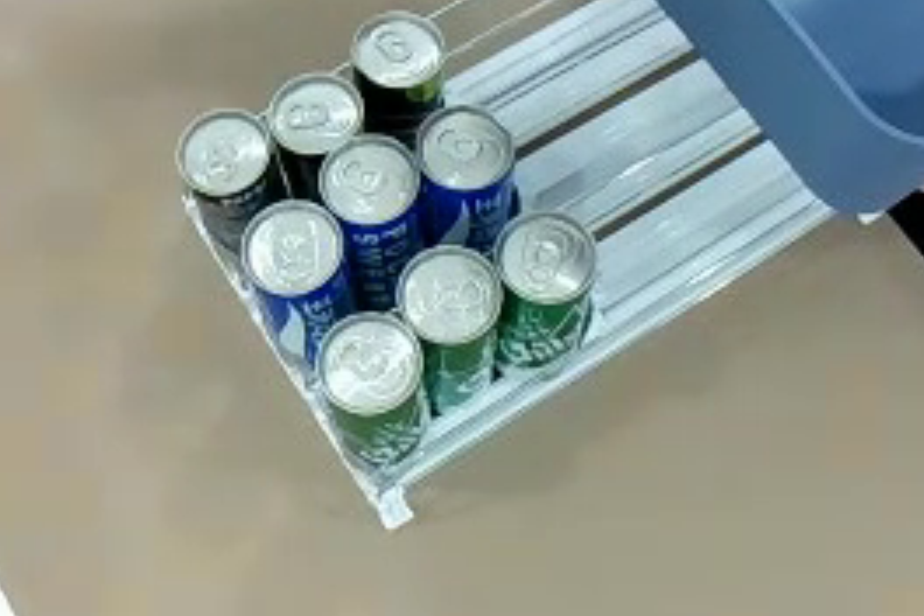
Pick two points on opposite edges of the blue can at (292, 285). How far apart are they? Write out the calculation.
True size: about 4.8 cm
Edge pixels: (256, 300), (344, 264)
Size in the image = sqrt((344 - 256)^2 + (300 - 264)^2) = 95 px
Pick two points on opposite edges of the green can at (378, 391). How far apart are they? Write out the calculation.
True size: about 4.8 cm
Edge pixels: (324, 395), (422, 388)
Size in the image = sqrt((422 - 324)^2 + (395 - 388)^2) = 98 px
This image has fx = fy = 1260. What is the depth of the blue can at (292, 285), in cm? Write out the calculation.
Distance = focal length * true size / size in the image = 1260 * 4.8 / 95 = 63.7 cm
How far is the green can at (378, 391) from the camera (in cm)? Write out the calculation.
Distance = focal length * true size / size in the image = 1260 * 4.8 / 98 = 61.7 cm
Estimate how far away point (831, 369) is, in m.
0.754
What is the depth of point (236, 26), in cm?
83.6
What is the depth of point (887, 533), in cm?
71.9
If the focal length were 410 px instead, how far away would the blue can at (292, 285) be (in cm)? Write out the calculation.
Distance = focal length * true size / size in the image = 410 * 4.8 / 95 = 20.7 cm
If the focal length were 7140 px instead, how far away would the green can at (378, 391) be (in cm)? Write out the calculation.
Distance = focal length * true size / size in the image = 7140 * 4.8 / 98 = 349.7 cm
